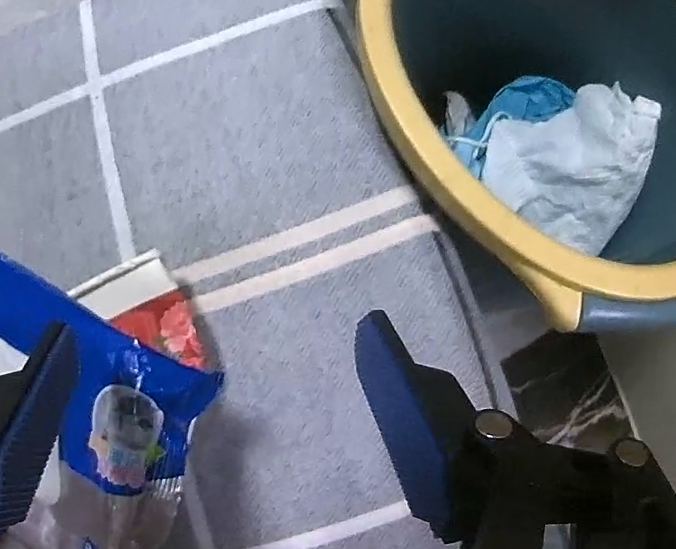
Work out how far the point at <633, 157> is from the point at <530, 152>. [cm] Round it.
I get 8 centimetres.
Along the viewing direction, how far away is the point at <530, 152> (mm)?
Estimated at 354 millimetres.
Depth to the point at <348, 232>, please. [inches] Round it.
About 9 inches from the camera.
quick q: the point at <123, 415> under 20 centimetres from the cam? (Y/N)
Y
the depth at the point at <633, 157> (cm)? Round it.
Approximately 31 centimetres.
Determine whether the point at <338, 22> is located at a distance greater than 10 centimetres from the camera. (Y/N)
Y
